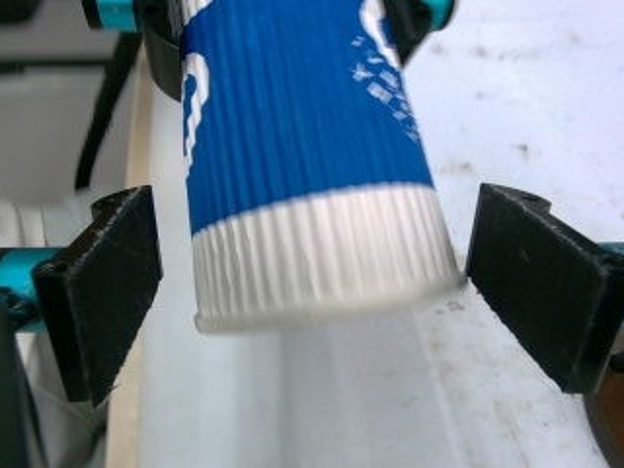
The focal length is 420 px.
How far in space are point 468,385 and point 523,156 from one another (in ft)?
0.570

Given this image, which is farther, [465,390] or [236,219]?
[465,390]

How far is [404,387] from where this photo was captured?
7.91 inches

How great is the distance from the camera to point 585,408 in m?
0.203

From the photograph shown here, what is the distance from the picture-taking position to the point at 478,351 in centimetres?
21.5

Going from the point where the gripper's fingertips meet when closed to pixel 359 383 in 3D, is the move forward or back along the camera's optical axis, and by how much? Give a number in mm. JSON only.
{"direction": "forward", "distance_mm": 87}

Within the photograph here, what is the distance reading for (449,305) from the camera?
0.229m

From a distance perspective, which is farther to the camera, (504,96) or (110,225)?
(504,96)

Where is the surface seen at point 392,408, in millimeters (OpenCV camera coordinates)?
(36, 79, 194)

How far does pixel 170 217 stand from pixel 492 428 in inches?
7.76

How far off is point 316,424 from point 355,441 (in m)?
0.018

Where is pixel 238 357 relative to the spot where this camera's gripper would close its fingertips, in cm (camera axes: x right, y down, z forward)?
(-3.6, 5.1, 8.8)

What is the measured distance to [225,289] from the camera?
93 mm

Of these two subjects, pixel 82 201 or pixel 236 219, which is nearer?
pixel 236 219

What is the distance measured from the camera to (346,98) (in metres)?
0.092

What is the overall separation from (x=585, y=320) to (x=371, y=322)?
0.146 metres

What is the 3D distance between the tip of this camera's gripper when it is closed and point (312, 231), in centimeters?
2.9

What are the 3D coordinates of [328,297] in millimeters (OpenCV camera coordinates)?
(3, 13, 84)

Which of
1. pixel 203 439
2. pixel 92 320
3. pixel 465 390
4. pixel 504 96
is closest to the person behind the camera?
pixel 92 320

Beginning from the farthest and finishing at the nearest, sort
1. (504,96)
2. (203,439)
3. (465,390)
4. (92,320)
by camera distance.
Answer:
(504,96) > (465,390) > (203,439) > (92,320)

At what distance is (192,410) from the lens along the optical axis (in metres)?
0.185

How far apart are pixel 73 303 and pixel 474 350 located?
19.6 cm

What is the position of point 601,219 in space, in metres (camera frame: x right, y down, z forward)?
(0.179, -0.009, 0.275)

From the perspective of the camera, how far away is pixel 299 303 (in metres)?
0.086

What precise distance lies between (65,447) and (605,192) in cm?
38.0

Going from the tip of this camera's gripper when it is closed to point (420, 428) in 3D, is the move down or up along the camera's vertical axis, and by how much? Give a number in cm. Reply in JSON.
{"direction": "down", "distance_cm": 7.8}

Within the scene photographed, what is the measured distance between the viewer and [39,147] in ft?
3.442
